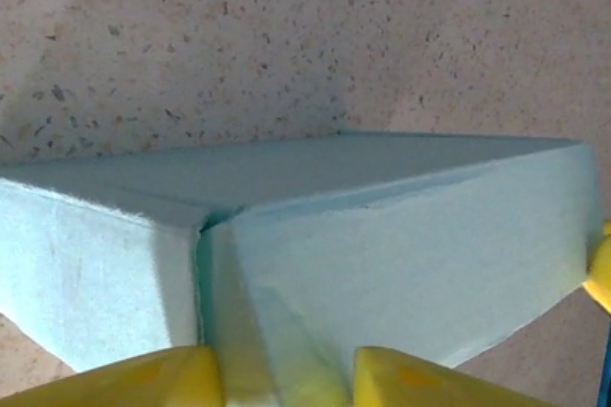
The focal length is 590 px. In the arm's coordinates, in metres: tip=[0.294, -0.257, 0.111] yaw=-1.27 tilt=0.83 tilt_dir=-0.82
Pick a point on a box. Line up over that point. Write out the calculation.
Box: pixel (386, 237)
Where the gripper would land: (273, 376)
Offset right in the image ~ 0.027 m
Offset up in the image ~ 0.018 m
Image right, in the arm's axes = (cos(yaw), sin(yaw)) = (cos(-1.27), sin(-1.27)) = (0.296, -0.955)
Image up, in the arm's axes = (-sin(yaw), cos(yaw)) = (0.955, 0.296)
Move = offset right * image right + offset up * image up = 0.027 * (0.296, -0.955) + 0.018 * (0.955, 0.296) = (0.025, -0.020) m
Goal = tip + move = (0.294, -0.257) + (0.025, -0.020) = (0.319, -0.277) m
Length of the move = sqrt(0.025**2 + (-0.020)**2) = 0.032 m
Lined up before the move (within 0.02 m)? 0.032 >= 0.02, so no
